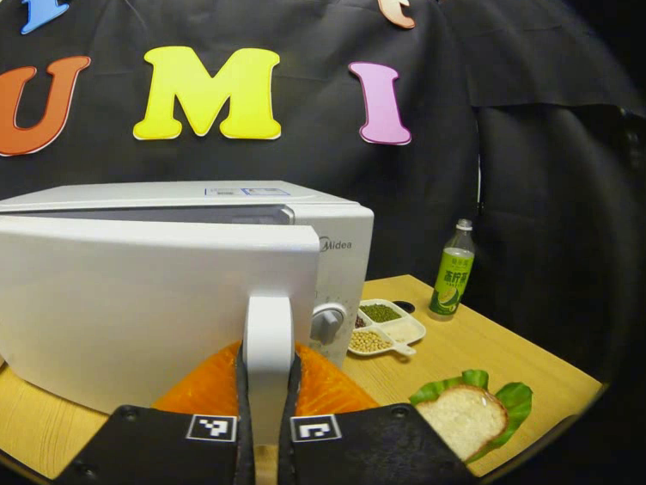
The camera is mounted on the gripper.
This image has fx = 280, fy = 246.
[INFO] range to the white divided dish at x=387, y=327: 16.5 inches.
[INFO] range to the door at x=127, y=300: 4.0 inches.
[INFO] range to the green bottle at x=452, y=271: 16.5 inches.
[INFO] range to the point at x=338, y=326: 9.5 inches.
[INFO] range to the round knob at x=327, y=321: 9.1 inches.
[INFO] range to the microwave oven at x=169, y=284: 4.1 inches.
